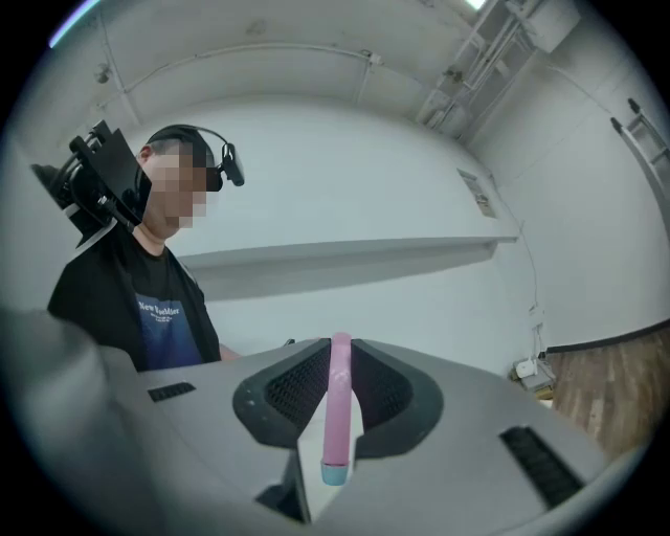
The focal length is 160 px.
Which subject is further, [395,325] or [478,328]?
[478,328]

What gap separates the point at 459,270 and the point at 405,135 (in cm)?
126.9

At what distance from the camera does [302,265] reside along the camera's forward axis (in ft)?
2.424

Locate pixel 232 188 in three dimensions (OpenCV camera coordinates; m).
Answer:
(-0.482, -0.334, 0.598)

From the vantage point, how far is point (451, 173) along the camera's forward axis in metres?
1.155

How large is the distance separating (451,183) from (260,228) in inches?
56.09

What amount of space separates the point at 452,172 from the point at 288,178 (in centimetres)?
144.1

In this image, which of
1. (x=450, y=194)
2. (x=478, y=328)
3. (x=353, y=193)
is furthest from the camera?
(x=450, y=194)

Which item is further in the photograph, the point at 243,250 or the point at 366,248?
the point at 366,248

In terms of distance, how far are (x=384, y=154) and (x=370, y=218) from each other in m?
0.609

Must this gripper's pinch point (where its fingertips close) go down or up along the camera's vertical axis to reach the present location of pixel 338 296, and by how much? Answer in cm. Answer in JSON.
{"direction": "down", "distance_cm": 10.3}

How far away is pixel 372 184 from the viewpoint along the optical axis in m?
0.799

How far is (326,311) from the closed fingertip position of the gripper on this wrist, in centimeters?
61.1

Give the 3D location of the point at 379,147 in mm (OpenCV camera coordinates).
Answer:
(277, -825, 969)

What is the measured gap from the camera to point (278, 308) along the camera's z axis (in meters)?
0.648

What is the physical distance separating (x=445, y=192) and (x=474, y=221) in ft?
1.075

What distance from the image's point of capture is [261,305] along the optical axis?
63.4 cm

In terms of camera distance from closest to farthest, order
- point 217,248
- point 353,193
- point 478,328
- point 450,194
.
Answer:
point 217,248
point 353,193
point 478,328
point 450,194

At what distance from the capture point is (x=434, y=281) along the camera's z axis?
0.903 metres

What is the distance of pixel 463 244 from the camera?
1.067 metres

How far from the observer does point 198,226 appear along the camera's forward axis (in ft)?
1.666

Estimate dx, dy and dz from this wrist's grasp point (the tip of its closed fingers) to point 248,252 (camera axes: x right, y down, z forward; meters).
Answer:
(-0.357, -0.094, 0.474)

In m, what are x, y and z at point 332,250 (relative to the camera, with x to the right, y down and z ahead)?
(-0.037, -0.058, 0.735)

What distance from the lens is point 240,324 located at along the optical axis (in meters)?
0.583

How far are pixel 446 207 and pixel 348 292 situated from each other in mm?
861

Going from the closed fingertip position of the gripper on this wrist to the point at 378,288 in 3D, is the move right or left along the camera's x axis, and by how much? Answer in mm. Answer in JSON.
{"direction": "right", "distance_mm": 201}

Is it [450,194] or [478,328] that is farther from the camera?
[450,194]
